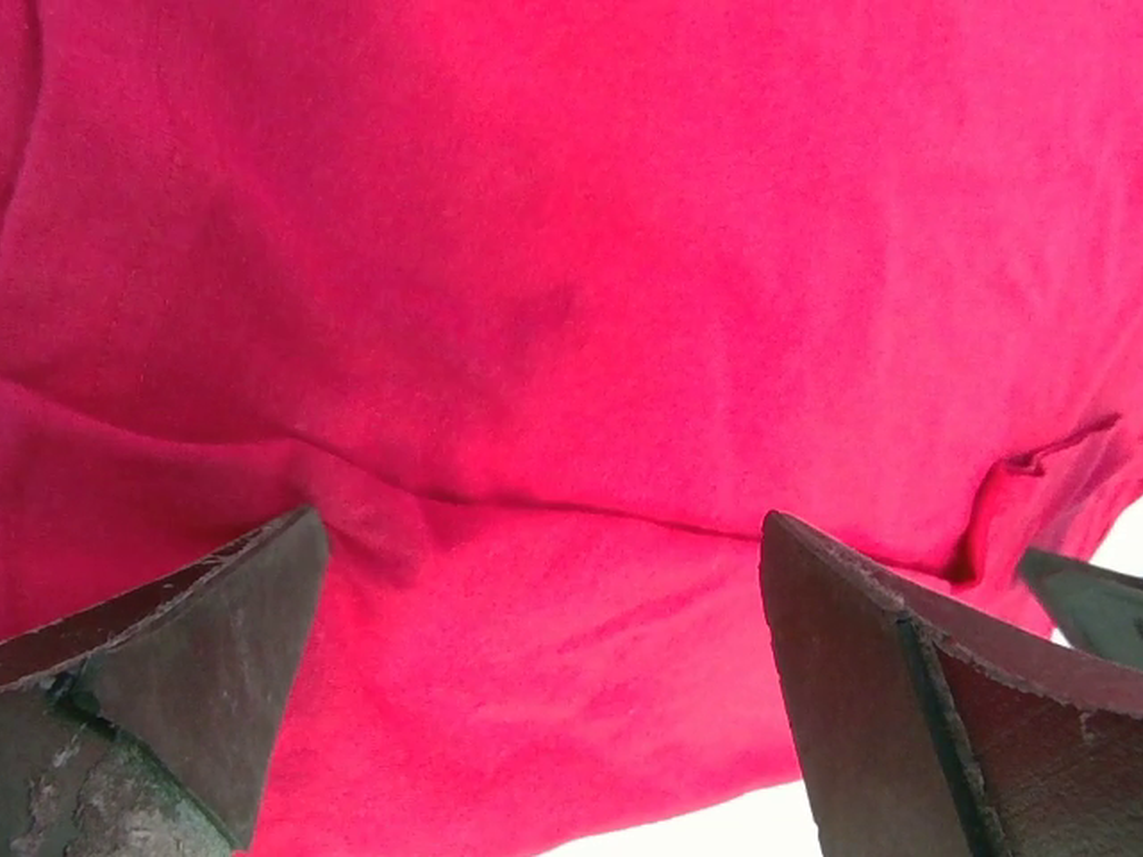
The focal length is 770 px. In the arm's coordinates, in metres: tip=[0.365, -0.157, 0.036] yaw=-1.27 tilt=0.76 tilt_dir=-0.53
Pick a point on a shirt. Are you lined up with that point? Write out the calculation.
Shirt: at (556, 322)
Spot straight below the gripper: (464, 474)
Offset right in the picture ≈ 0.023 m
Offset up in the picture ≈ 0.031 m
Picture right, in the arm's axes = (cos(yaw), sin(yaw)) = (cos(-1.27), sin(-1.27)) = (0.296, -0.955)
Picture up, in the arm's axes = (-sin(yaw), cos(yaw)) = (0.955, 0.296)
Move = offset right × picture right + offset up × picture up = 0.023 × (0.296, -0.955) + 0.031 × (0.955, 0.296) = (0.036, -0.013) m
New position = tip + move = (0.365, -0.157) + (0.036, -0.013) = (0.401, -0.170) m
Distance to move = √(0.036² + (-0.013)²) = 0.038 m
Lined up (within 0.02 m)? 0.038 ≥ 0.02, so no
